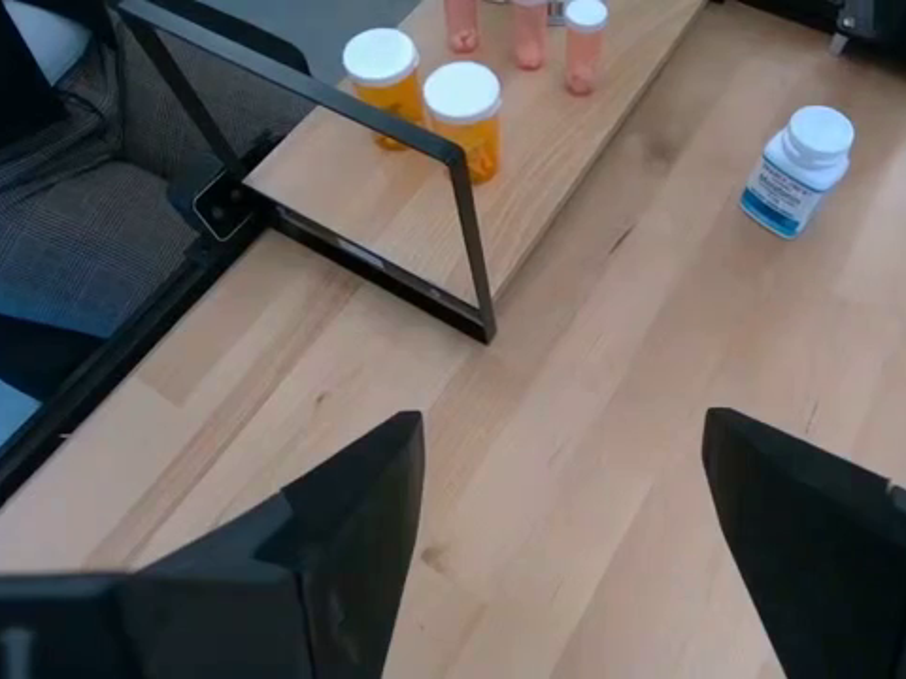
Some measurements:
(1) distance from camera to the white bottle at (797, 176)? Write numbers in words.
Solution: thirty-nine centimetres
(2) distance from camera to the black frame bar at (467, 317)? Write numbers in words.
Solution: forty centimetres
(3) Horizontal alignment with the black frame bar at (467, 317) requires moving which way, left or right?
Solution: left
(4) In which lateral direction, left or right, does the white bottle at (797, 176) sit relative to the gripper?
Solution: right
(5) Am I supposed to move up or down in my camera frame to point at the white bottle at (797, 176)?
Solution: up
